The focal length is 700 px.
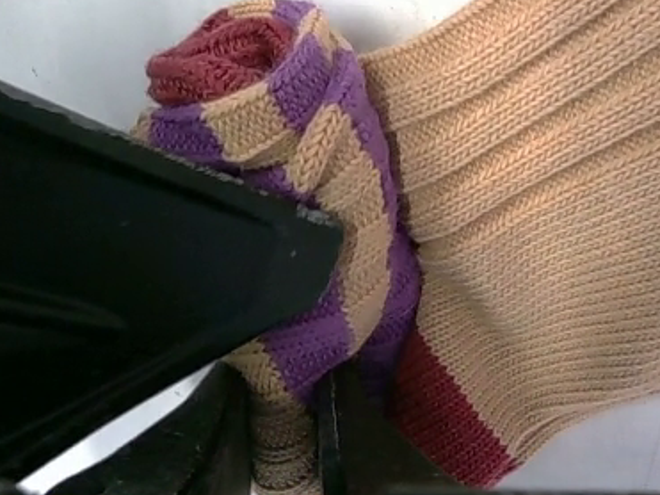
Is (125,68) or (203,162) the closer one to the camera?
(203,162)

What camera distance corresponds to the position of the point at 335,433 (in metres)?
0.094

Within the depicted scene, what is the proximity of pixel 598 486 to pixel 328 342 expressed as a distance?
68mm

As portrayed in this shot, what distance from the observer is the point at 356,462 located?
0.274 ft

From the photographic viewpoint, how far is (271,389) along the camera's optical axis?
0.116 metres

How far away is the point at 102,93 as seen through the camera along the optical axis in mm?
174

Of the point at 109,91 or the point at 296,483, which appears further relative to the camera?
the point at 109,91

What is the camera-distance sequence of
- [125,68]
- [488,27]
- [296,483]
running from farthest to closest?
[125,68] → [296,483] → [488,27]

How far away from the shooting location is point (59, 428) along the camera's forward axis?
0.088 m

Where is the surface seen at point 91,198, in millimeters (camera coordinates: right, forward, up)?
(-29, 85, 6)

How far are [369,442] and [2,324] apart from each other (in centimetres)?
4.8

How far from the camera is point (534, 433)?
131mm

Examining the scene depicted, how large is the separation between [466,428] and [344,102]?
0.067 meters

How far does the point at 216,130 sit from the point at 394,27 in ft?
0.149

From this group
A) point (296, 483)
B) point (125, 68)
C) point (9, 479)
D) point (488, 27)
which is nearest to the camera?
point (9, 479)

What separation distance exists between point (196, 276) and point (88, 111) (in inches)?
4.06

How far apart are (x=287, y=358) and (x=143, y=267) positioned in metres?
0.032

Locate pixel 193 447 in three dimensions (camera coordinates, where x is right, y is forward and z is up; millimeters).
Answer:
(-17, 88, -25)

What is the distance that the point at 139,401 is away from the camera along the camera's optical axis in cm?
9.4

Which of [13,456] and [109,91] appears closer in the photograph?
[13,456]

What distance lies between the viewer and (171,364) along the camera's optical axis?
0.095 meters

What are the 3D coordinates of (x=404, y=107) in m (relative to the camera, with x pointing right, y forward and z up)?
(0.012, 0.115, 0.023)

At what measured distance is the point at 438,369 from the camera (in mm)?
132
